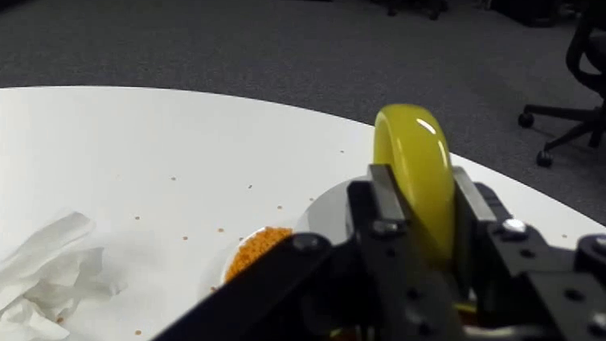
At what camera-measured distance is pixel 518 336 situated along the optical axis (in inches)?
3.70

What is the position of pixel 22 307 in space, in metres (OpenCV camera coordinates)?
(-0.192, 0.093, 0.386)

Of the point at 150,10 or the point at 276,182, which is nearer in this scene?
the point at 276,182

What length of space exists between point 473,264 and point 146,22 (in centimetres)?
349.7

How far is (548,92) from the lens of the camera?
10.028ft

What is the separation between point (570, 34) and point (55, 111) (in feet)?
14.349

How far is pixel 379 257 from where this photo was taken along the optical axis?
0.109 m

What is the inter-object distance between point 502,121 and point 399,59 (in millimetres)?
845

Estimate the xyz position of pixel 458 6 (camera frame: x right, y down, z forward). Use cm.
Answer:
(131.8, -138.6, 456.2)

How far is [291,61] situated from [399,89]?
629 mm

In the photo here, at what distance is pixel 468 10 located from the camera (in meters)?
4.548

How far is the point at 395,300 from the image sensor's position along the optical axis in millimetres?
94

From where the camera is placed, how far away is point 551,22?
432.7 cm

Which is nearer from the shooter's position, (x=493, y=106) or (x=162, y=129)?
(x=162, y=129)

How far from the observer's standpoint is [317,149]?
0.671 m

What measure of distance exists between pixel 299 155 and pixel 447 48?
3.150m

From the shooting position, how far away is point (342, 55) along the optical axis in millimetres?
3210

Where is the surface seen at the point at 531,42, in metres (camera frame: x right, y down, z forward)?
(1.637, -0.919, 3.868)

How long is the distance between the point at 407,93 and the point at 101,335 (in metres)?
2.568

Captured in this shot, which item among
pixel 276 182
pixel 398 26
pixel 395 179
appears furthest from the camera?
pixel 398 26

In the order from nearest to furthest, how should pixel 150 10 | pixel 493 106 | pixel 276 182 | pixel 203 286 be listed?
1. pixel 203 286
2. pixel 276 182
3. pixel 493 106
4. pixel 150 10

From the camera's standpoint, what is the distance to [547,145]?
2284 millimetres

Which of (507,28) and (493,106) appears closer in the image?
(493,106)
